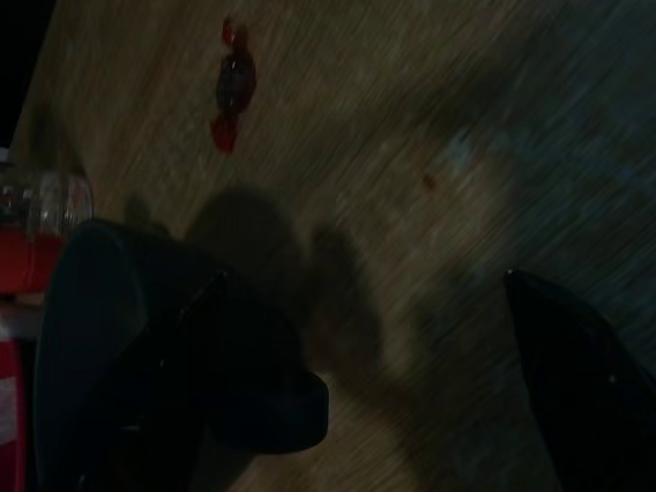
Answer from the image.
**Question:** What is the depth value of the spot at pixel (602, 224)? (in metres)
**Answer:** Somewhere near 0.105 metres.

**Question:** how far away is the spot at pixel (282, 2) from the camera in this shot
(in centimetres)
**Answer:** About 19.4 centimetres.

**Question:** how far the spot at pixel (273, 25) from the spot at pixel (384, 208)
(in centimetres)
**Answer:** The distance is about 10.3 centimetres.

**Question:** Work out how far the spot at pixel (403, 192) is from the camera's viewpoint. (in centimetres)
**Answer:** The depth is 14.4 centimetres.

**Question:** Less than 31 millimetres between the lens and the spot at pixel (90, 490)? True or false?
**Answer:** False

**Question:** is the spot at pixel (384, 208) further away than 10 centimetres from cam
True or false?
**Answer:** True

